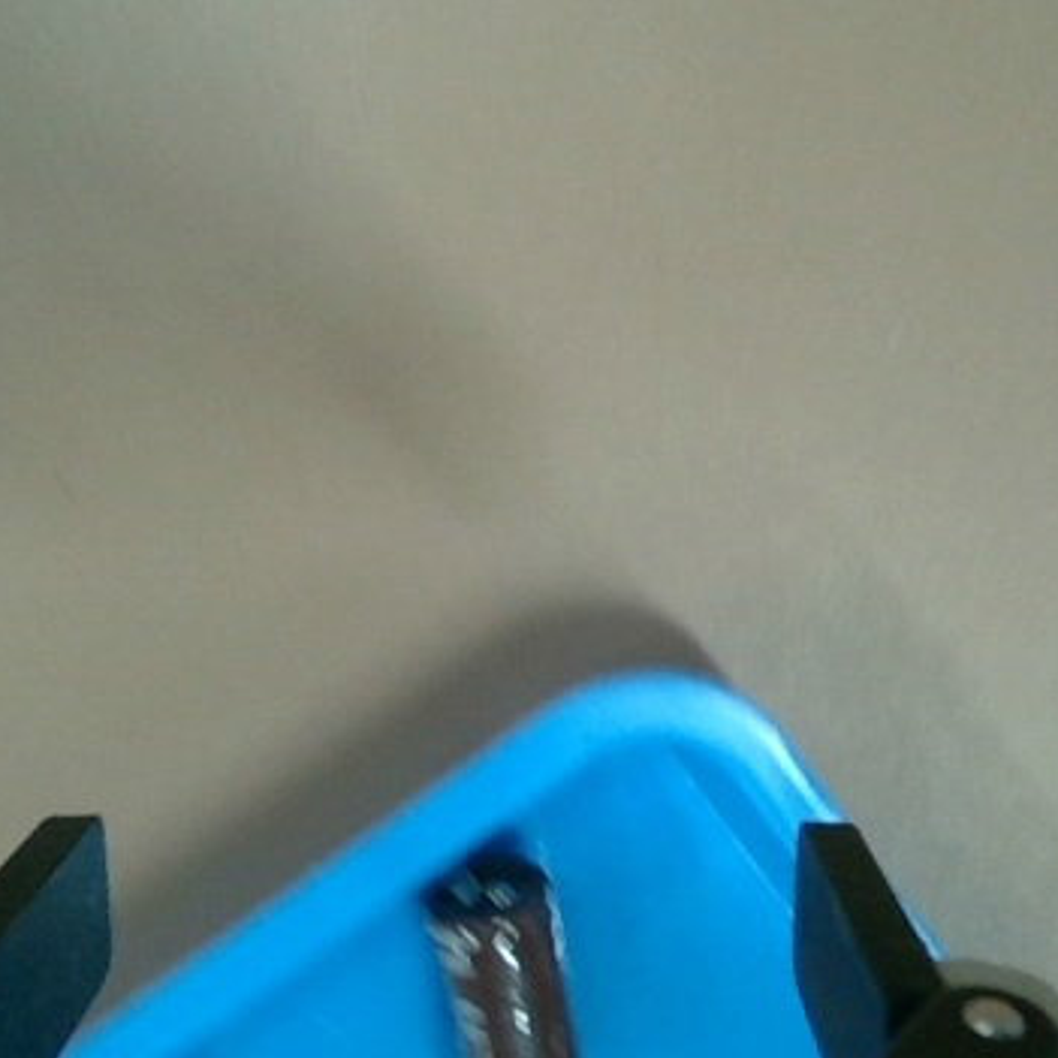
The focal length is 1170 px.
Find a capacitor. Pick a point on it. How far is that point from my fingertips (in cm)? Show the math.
Where the fingertips would meet: pixel (451, 885), depth ≈ 16.4 cm
Capacitor: pixel (510, 1008), depth ≈ 26.2 cm
Ahead = object depth − fingertip depth = 26.2 − 16.4 = 9.8 cm
Right of the fingertips ≈ 0.7 cm
Down from the fingertips ≈ 6.5 cm
Total distance = √(ahead² + right² + down²) = √(9.8² + 0.7² + 6.5²) = 11.8 cm
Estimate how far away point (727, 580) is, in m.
0.28
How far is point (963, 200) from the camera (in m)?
0.27
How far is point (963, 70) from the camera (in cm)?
26.3
